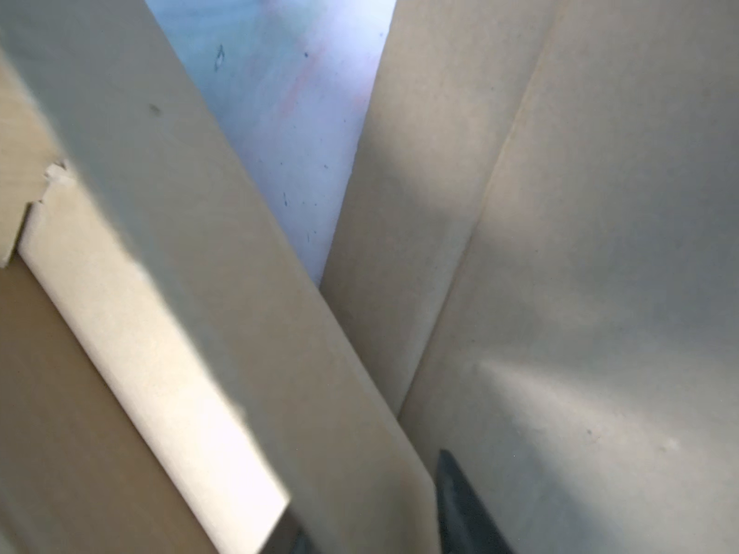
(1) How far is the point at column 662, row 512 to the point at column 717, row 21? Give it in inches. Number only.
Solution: 6.1
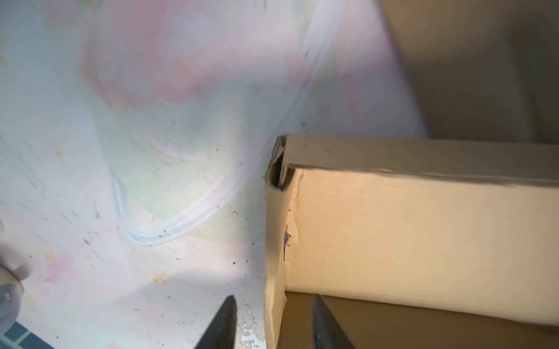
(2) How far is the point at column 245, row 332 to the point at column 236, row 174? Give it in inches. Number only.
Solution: 7.6
